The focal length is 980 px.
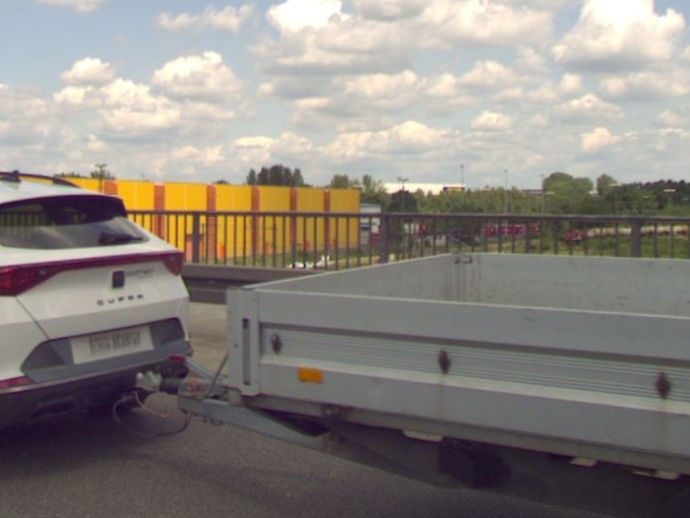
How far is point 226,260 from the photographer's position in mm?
4253

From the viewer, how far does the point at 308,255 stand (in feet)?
15.7

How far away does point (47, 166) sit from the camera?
15.9ft

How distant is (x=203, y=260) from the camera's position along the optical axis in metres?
4.18

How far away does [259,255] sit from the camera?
445 cm

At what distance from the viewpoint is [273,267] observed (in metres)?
4.42
